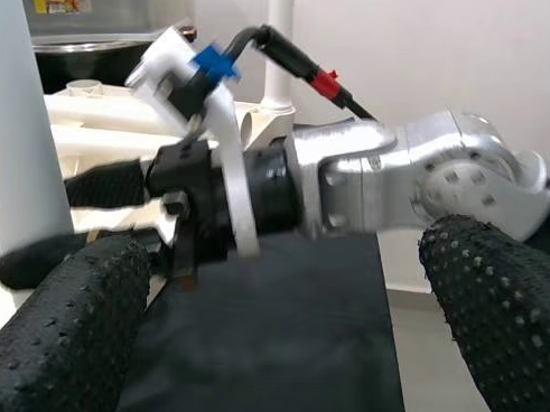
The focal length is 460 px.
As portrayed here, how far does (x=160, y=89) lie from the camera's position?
214 millimetres

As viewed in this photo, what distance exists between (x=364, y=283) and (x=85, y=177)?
257 mm

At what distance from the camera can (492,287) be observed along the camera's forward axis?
79 mm

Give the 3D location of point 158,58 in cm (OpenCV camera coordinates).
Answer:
(-5.5, -6.9, 21.0)

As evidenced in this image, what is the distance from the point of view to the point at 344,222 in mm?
234

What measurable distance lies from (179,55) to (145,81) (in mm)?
21

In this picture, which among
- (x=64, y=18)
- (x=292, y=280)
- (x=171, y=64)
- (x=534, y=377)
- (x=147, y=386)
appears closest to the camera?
(x=534, y=377)

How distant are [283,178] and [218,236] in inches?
1.85

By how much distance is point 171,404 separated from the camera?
286 mm

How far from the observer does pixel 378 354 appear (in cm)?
34.0

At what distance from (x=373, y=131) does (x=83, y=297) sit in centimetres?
18.5

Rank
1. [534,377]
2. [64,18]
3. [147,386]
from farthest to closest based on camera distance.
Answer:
1. [64,18]
2. [147,386]
3. [534,377]

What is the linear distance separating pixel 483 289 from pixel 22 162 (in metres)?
0.208

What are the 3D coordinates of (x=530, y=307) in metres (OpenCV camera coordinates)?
(0.039, 0.016, 0.071)

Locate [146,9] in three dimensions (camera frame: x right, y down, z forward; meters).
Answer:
(-0.223, -0.338, 0.772)

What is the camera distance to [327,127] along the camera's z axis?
23.9cm

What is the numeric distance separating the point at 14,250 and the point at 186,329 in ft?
0.493

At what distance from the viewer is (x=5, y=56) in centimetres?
19.4

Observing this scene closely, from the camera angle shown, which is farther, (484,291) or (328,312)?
(328,312)

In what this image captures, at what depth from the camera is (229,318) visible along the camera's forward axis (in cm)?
35.4

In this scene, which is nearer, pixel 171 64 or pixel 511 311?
pixel 511 311

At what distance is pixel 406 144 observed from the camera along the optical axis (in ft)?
0.737

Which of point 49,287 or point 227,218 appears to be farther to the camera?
point 227,218
